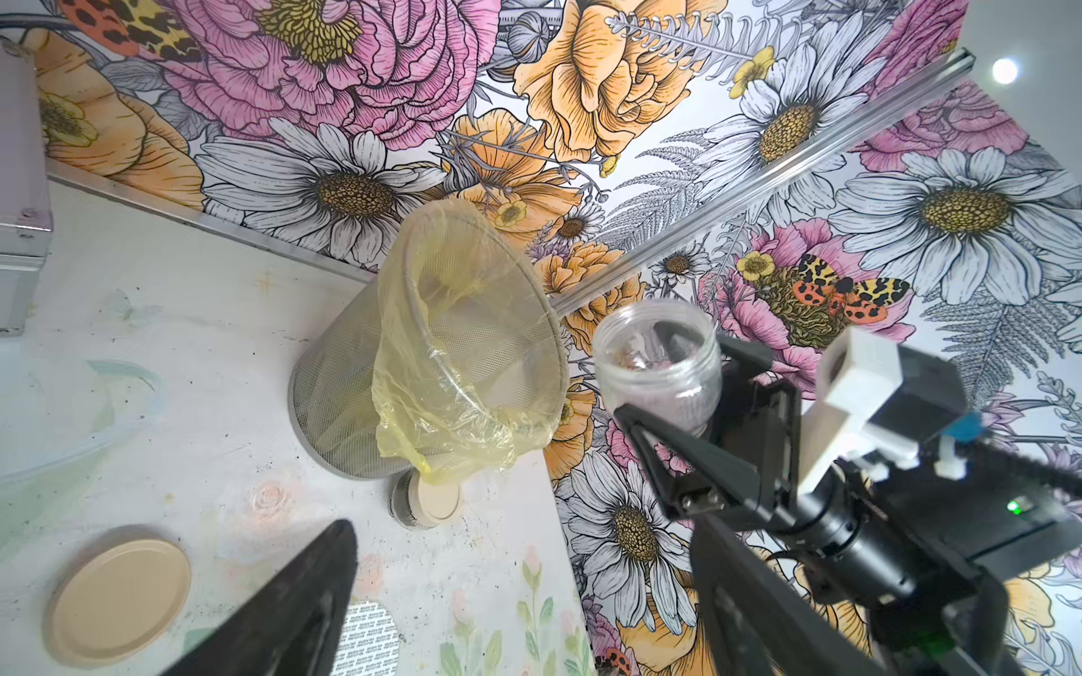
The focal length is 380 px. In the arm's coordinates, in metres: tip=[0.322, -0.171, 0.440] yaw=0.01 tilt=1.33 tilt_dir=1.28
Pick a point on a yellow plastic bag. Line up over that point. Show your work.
Yellow plastic bag: at (434, 395)
Spot straight below the gripper: (119, 634)
Offset right in the picture: about 0.080 m
Offset up in the picture: about 0.145 m
Picture right, in the arm's axes = (cos(yaw), sin(yaw)) = (cos(0.01), sin(0.01)) = (1.000, 0.010)
Picture up, in the arm's axes = (-sin(yaw), cos(yaw)) = (-0.010, 1.000)
Move = offset right * picture right + offset up * picture up = 0.080 * (1.000, 0.010) + 0.145 * (-0.010, 1.000) = (0.079, 0.146) m
Goal = tip + move = (0.322, -0.171) + (0.079, 0.146) = (0.401, -0.025) m
Length of the move = sqrt(0.079^2 + 0.146^2) = 0.166 m
Already lined up (within 0.02 m)? 0.166 >= 0.02, so no
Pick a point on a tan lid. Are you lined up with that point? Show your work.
Tan lid: at (114, 606)
Spot straight below the gripper: (119, 634)
Offset right in the picture: about -0.012 m
Offset up in the picture: about 0.016 m
Picture right, in the arm's axes = (cos(yaw), sin(yaw)) = (cos(0.01), sin(0.01)) = (1.000, 0.010)
Picture up, in the arm's axes = (-sin(yaw), cos(yaw)) = (-0.010, 1.000)
Move = offset right * picture right + offset up * picture up = -0.012 * (1.000, 0.010) + 0.016 * (-0.010, 1.000) = (-0.012, 0.016) m
Goal = tip + move = (0.322, -0.171) + (-0.012, 0.016) = (0.310, -0.155) m
Length of the move = sqrt((-0.012)^2 + 0.016^2) = 0.02000 m
Lined up (within 0.02 m)? 0.02000 >= 0.02, so no
